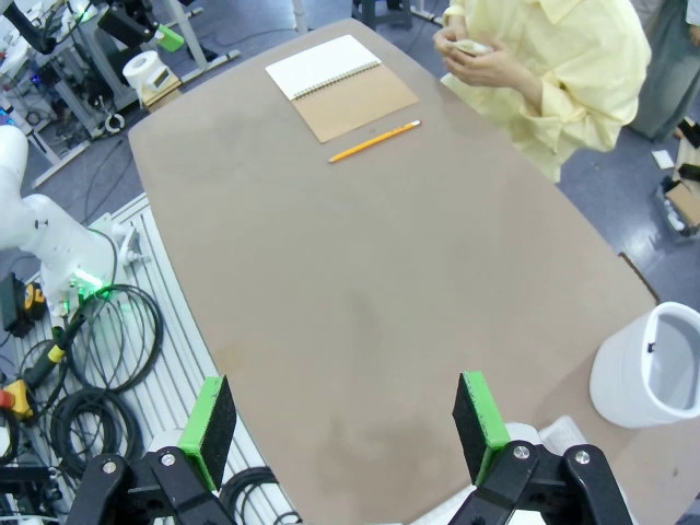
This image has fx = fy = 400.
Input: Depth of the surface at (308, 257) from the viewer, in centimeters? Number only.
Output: 58.1
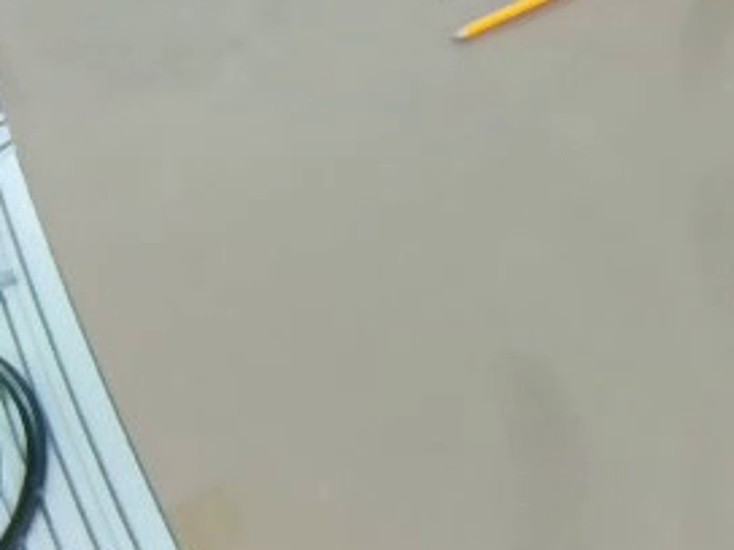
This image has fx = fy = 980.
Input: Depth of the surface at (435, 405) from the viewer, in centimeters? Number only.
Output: 54.3
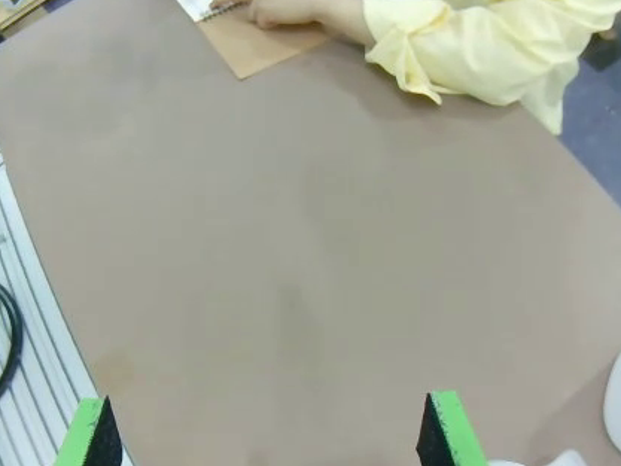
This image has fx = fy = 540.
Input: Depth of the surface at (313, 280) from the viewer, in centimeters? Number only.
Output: 54.9
